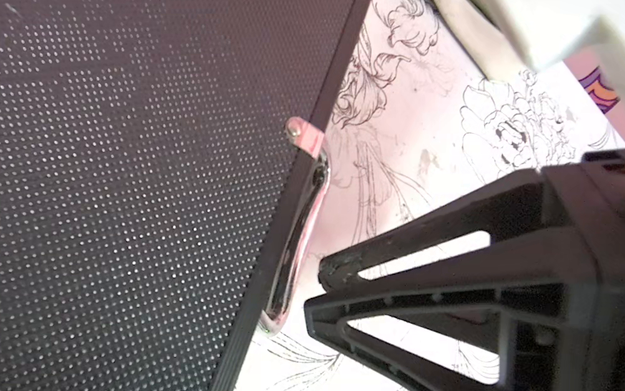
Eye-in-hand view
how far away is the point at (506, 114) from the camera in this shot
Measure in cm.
38.2 centimeters
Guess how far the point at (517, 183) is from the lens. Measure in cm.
17.3 centimeters
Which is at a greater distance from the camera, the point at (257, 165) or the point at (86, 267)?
the point at (257, 165)
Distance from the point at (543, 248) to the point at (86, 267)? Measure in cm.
12.7 centimeters
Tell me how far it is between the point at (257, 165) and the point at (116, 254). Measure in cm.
6.2 centimeters
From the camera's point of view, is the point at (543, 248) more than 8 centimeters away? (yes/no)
yes
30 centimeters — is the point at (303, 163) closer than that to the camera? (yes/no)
yes
